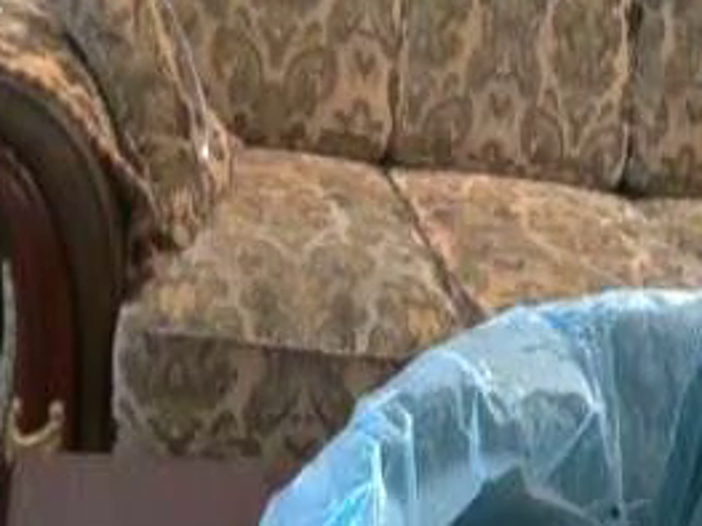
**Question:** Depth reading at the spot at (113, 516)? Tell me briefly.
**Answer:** 0.77 meters.

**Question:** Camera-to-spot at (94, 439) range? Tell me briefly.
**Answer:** Depth: 1.23 meters.

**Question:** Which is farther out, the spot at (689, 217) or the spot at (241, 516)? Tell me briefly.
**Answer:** Farther: the spot at (689, 217)

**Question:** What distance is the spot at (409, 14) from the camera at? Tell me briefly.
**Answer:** Around 1.75 meters.

